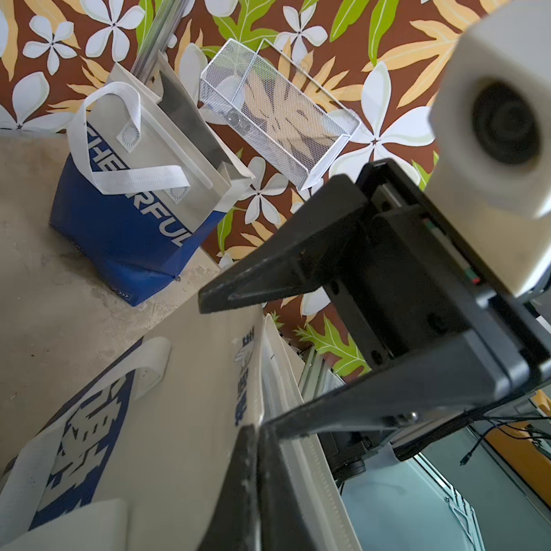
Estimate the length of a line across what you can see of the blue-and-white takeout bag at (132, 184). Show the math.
Actual span ~ 22.4 cm
Edge pixels: (81, 250), (178, 128)
Span in the image = sqrt((178 - 81)**2 + (250 - 128)**2) = 156 px
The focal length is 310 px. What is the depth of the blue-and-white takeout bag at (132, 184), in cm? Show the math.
Distance = focal length * actual span / span in the image = 310 * 22.4 / 156 = 44.5 cm
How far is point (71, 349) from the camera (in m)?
0.398
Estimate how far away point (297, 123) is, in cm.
65.4
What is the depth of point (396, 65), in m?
0.562
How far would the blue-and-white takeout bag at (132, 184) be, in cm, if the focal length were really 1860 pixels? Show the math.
Distance = focal length * actual span / span in the image = 1860 * 22.4 / 156 = 267.1 cm
